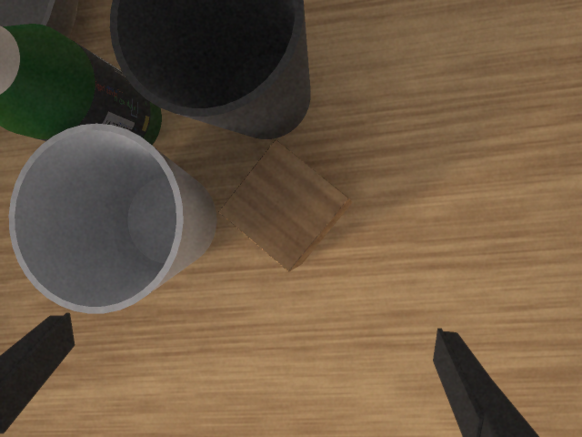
end effector approach offset of the bottle (millimeters): 124
end effector approach offset of the surface at (218, 273) (millimeters): 172
end effector approach offset of the cup at (105, 218) (millimeters): 168
end effector approach offset of the cup at (217, 60) (millimeters): 186
